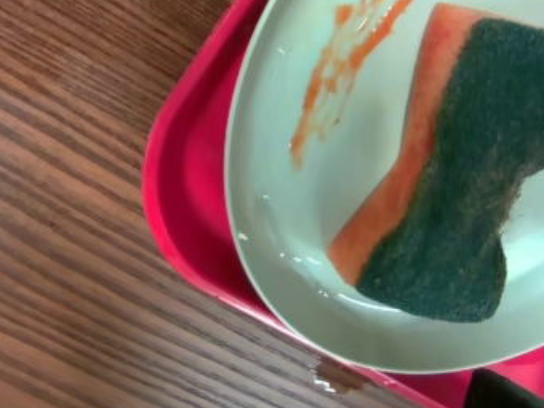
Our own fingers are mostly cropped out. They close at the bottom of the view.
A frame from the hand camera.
<question>Along the approach axis only, how far from the fingertips to the red tray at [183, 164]? Reply in plain English.</question>
<answer>Close to 3.3 inches.</answer>
<question>What planar move lines the claw up with the red tray, no forward motion? Reply in plain English.</question>
<answer>Jog 0.2 inches to the left and 0.6 inches up.</answer>
